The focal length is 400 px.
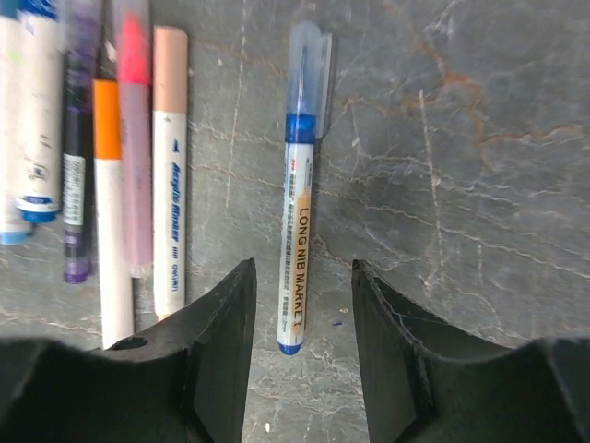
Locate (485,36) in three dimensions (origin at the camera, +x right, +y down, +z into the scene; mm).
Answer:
(71, -69, 145)

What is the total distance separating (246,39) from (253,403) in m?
0.165

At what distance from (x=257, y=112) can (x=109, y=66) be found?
6.3 cm

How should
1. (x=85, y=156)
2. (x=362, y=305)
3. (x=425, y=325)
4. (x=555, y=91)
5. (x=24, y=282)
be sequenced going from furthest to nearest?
(x=24, y=282)
(x=85, y=156)
(x=555, y=91)
(x=362, y=305)
(x=425, y=325)

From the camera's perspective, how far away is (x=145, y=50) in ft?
0.509

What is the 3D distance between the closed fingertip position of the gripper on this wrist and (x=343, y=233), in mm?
29

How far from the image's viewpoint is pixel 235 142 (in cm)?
16.5

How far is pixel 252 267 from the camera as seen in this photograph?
13.4cm

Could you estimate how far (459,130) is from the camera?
0.504 feet

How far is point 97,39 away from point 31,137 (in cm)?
4.7

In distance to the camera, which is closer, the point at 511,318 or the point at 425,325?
the point at 425,325

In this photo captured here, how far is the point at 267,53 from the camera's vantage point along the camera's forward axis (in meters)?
0.155

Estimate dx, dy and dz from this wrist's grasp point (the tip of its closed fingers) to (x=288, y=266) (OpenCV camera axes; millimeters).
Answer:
(-6, 1, 14)

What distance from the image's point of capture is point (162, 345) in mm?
72

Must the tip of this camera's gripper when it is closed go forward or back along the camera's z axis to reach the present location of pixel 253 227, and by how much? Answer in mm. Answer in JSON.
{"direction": "forward", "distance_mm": 24}

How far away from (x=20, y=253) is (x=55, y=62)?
0.298ft

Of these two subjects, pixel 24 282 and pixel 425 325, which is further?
pixel 24 282

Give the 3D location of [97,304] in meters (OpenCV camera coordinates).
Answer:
(-0.094, 0.039, 0.191)

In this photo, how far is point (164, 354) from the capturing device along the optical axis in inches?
2.43

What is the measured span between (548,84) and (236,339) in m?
0.144

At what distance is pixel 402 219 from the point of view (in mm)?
165

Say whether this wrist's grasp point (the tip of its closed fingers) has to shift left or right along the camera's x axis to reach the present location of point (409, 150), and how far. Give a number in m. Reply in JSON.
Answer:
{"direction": "right", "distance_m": 0.042}

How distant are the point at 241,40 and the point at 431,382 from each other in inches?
5.67

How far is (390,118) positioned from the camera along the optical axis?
15.6 cm

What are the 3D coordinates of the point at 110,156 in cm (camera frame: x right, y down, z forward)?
(-7.4, -2.6, 16.2)

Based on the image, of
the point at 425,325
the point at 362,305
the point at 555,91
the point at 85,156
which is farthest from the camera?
the point at 85,156

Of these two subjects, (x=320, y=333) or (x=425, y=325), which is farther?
(x=320, y=333)
